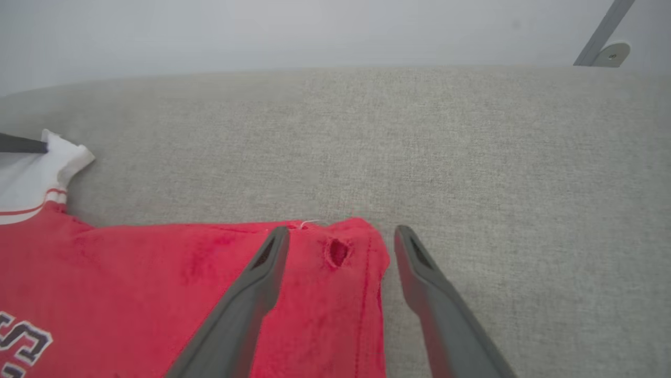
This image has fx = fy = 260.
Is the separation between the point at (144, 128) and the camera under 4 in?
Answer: No.
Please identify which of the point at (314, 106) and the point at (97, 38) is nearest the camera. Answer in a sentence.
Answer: The point at (314, 106) is nearer.
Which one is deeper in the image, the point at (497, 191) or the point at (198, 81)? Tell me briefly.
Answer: Looks like the point at (198, 81).
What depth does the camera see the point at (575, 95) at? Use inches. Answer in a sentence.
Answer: The depth is 8.4 in.
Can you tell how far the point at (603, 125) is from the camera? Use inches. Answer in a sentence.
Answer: The depth is 7.6 in.
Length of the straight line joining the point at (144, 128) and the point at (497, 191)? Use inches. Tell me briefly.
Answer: Somewhere around 12.7 in.
